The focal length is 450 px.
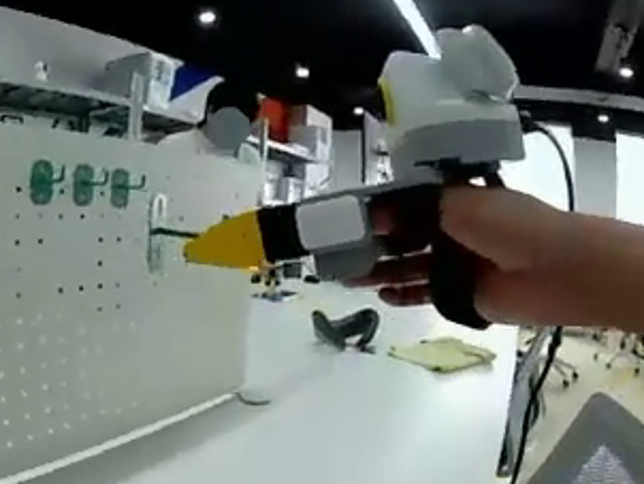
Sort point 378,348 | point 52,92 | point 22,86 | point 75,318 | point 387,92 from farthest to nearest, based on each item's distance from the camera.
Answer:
1. point 52,92
2. point 22,86
3. point 378,348
4. point 75,318
5. point 387,92

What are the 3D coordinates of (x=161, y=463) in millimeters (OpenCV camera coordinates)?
(-178, 254, 448)

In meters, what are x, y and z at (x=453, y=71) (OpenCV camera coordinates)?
(0.067, -0.083, 0.203)

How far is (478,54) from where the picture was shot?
19.9cm

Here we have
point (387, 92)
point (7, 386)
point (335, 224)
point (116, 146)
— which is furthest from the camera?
point (116, 146)

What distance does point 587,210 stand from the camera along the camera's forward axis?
516.8 cm

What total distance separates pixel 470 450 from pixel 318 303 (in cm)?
112.7

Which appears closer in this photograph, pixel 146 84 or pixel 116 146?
pixel 116 146

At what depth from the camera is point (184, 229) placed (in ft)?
1.86

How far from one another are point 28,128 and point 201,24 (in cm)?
394.6

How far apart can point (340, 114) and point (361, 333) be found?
5.28 meters

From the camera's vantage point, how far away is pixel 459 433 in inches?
24.21

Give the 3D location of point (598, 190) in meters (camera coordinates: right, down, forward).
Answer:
(3.680, -0.778, 5.121)

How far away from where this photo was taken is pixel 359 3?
3501 millimetres

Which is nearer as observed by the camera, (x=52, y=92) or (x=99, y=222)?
(x=99, y=222)

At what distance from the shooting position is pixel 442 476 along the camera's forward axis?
485mm

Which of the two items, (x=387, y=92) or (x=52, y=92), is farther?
(x=52, y=92)

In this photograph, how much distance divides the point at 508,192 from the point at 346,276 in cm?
9.2

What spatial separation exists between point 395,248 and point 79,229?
34.5cm

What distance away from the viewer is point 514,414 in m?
1.03

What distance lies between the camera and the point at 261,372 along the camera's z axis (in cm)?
82.7

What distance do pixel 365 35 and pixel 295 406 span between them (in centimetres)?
417.3

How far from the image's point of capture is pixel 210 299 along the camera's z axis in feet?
2.05
